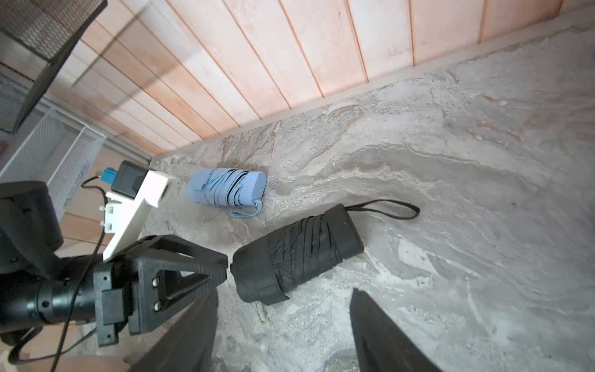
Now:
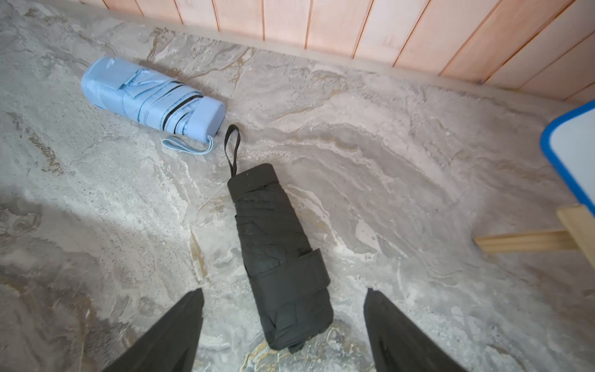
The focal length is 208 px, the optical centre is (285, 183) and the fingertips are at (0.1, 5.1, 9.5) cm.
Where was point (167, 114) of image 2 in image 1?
[228, 193]
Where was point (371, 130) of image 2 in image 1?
[395, 141]
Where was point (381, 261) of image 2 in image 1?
[440, 285]
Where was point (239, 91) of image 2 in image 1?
[274, 157]
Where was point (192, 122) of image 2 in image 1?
[243, 193]
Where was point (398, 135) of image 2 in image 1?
[429, 133]
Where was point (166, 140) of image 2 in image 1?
[233, 212]
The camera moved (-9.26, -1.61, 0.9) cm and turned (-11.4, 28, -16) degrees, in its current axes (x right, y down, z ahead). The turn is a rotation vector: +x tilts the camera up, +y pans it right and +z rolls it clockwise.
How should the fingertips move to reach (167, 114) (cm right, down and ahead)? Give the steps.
In image 1: (228, 193)
Lens distortion: small
Corrected for the turn = (228, 193) rotated by (11.4, -28, 16) degrees = (93, 108)
Disparity in x = 93 - 167 = -74 px
Pixels from centre = 93 - 285 = -192 px
Depth = (focal length × move right - pixels from centre × move ahead) / disparity = (208 × (-9.26) - (-192) × 0.9) / (-74) = (-1926.08 - (-172.8)) / (-74) = -1753.28 / (-74) = 23.7 cm
Right of the camera ≈ -13.4 cm
Down from the camera ≈ -7.3 cm
Offset = (right, down, depth) - fingertips = (-13.4, -7.3, 23.7) - (0.1, 5.1, 9.5) = (-13.5, -12.4, 14.2) cm
Between the fingers? no
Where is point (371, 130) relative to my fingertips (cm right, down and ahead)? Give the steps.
In image 1: (395, 141)
Lens distortion: small
Corrected for the turn = (395, 141) rotated by (11.4, -28, 16) degrees = (300, 121)
Disparity in x = 300 - 371 = -71 px
Pixels from centre = 300 - 285 = 15 px
Depth = (focal length × move right - pixels from centre × move ahead) / disparity = (208 × (-9.26) - 15 × 0.9) / (-71) = (-1926.08 - 13.5) / (-71) = -1939.58 / (-71) = 27.3 cm
Right of the camera ≈ 11.3 cm
Down from the camera ≈ -6.6 cm
Offset = (right, down, depth) - fingertips = (11.3, -6.6, 27.3) - (0.1, 5.1, 9.5) = (11.2, -11.7, 17.8) cm
Between the fingers? no
